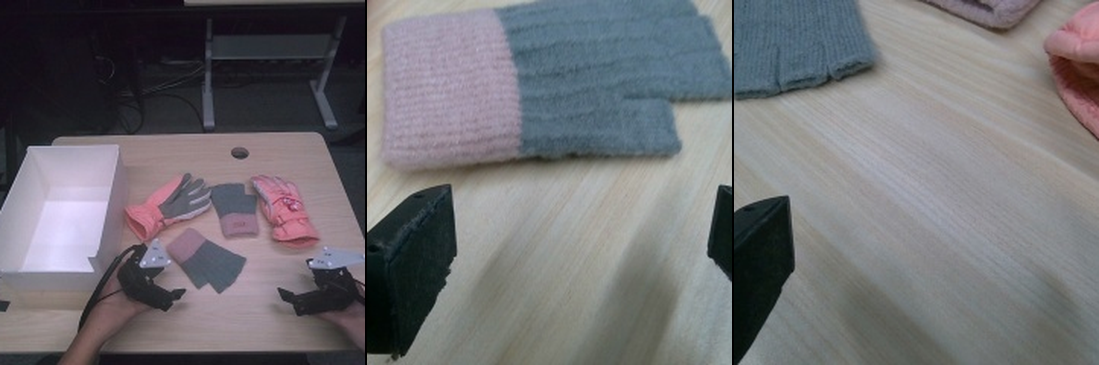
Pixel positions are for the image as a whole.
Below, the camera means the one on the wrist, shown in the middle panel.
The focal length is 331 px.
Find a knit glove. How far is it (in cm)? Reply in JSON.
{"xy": [559, 81], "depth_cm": 14.5}
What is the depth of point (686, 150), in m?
0.139
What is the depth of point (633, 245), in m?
0.123
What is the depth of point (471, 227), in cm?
12.7
